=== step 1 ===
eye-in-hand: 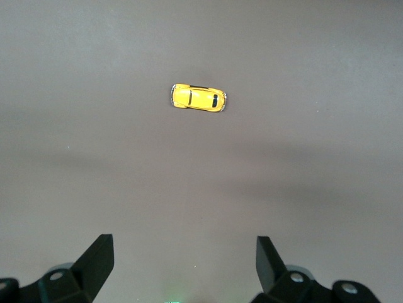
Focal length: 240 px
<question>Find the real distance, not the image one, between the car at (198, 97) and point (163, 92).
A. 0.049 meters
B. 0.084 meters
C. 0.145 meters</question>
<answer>B.</answer>
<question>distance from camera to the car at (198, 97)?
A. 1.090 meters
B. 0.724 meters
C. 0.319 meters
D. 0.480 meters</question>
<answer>D.</answer>
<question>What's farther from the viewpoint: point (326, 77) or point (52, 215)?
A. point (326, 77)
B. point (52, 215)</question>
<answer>B.</answer>
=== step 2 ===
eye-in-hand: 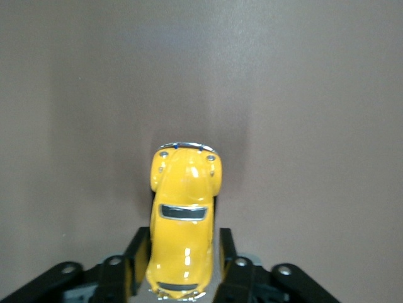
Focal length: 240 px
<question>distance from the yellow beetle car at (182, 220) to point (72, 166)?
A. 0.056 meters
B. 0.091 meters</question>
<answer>B.</answer>
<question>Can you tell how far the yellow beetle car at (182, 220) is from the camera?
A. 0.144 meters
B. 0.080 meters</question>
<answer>A.</answer>
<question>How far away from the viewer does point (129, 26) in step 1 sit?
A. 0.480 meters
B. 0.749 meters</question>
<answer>A.</answer>
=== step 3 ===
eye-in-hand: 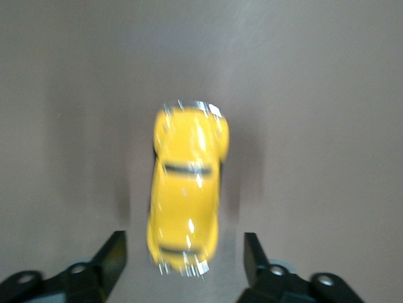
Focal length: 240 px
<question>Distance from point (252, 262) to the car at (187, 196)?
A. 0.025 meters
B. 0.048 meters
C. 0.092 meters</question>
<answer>B.</answer>
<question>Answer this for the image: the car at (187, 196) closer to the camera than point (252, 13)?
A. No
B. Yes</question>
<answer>B.</answer>
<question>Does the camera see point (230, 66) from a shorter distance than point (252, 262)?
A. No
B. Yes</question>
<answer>A.</answer>
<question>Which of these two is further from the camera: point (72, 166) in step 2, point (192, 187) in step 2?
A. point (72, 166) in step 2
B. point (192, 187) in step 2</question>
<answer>A.</answer>
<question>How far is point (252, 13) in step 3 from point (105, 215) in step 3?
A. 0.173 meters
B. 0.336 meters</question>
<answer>A.</answer>
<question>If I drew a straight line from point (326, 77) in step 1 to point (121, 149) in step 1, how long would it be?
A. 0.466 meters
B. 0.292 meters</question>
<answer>A.</answer>
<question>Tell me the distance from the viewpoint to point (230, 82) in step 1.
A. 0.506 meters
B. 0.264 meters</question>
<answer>A.</answer>
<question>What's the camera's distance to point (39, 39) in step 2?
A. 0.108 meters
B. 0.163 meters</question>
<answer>B.</answer>
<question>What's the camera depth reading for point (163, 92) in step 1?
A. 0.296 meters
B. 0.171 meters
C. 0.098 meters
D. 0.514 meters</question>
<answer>D.</answer>
